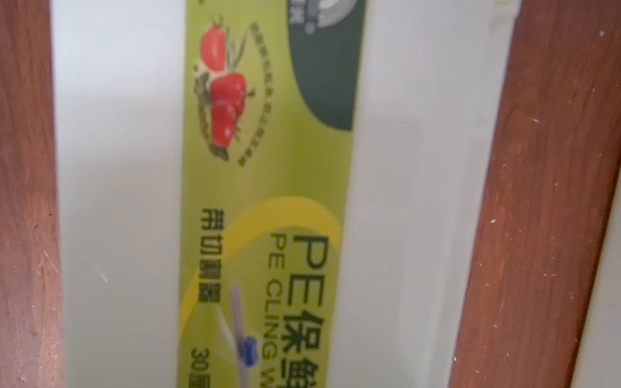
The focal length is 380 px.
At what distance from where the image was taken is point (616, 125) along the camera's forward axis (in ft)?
0.64

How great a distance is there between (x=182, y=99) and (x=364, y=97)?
0.03m

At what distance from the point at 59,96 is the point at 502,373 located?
220mm

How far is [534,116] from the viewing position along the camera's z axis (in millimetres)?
185

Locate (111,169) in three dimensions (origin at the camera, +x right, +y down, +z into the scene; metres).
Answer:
(-0.032, -0.004, 0.058)

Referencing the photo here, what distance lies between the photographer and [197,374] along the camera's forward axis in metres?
0.07

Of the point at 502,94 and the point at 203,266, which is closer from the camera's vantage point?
the point at 203,266

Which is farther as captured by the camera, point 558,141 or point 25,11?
point 558,141

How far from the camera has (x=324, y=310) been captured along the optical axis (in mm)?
69

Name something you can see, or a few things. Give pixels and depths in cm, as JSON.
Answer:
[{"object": "closed dispenser", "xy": [125, 173], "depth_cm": 5.9}]

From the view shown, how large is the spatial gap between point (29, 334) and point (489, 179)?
0.681 ft

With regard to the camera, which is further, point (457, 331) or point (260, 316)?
point (457, 331)

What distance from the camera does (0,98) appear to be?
0.13 meters

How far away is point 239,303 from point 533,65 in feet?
0.56

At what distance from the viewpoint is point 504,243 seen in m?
0.19

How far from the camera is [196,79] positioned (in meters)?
0.06

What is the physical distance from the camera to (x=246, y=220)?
0.06 m

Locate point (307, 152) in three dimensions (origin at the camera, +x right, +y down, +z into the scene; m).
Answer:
(-0.001, -0.006, 0.064)
